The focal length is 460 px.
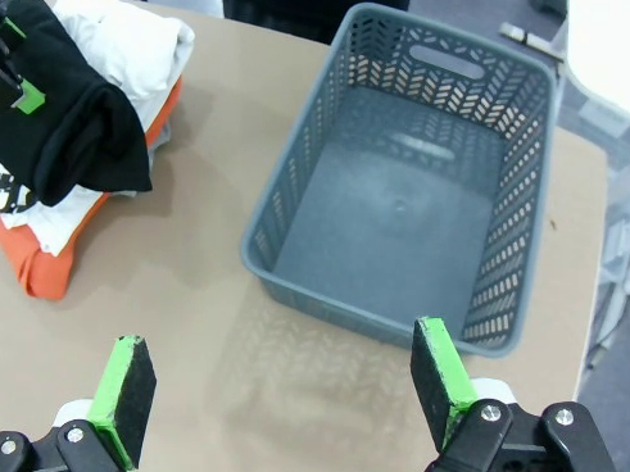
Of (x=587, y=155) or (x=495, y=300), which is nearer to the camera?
(x=495, y=300)

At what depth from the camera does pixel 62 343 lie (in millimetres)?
433

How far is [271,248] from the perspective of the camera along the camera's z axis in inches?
16.68

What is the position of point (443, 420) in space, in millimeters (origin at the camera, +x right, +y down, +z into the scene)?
(32, 46, 107)

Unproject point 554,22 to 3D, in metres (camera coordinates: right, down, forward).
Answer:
(1.130, -0.985, 1.826)

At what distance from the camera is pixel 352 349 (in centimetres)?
44.4

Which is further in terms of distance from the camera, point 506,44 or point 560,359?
point 506,44

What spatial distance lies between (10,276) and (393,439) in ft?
1.466

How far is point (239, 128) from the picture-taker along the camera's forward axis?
0.526 m

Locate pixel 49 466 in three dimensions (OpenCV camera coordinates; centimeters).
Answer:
(-5.9, 5.3, 8.5)

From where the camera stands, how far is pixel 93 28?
0.382 metres

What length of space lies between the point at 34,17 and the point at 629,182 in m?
1.061

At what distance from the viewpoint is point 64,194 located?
14.71 inches

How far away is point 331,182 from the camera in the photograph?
500mm

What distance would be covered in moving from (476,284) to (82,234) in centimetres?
42.6

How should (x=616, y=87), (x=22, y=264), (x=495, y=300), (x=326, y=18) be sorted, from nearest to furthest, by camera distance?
1. (x=495, y=300)
2. (x=22, y=264)
3. (x=616, y=87)
4. (x=326, y=18)

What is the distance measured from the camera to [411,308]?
17.93 inches

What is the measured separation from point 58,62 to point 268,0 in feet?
1.534

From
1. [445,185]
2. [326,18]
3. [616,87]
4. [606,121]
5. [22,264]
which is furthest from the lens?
[606,121]

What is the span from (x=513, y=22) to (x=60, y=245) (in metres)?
2.034

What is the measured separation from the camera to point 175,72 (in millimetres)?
396

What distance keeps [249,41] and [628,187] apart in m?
0.826

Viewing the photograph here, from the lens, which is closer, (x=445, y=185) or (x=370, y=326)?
(x=370, y=326)
